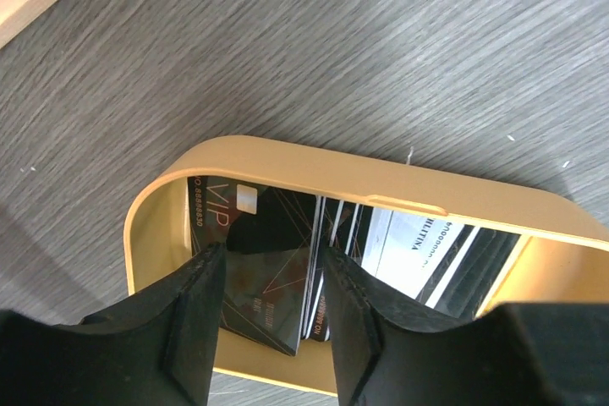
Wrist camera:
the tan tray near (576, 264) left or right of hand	Right.
